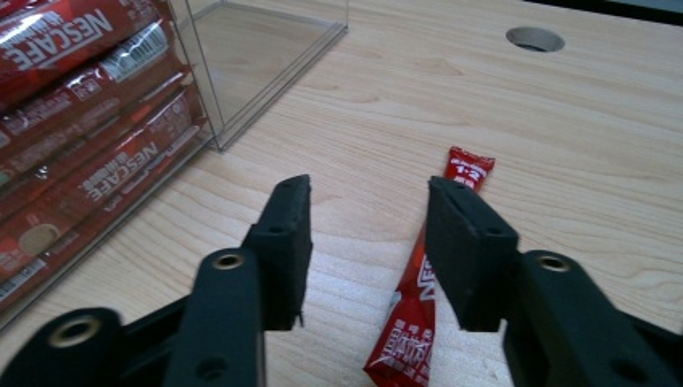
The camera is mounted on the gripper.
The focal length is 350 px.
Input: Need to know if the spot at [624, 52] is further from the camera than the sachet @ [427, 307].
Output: yes
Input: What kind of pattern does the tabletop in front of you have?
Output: Light wood grain
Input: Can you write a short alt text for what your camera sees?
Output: A black two-fingered gripper reaches toward a slim red packet on a light wooden table, beside a clear container of similar packets.
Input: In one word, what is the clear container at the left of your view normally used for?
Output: Storage
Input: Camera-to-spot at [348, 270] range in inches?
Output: 6.5 in
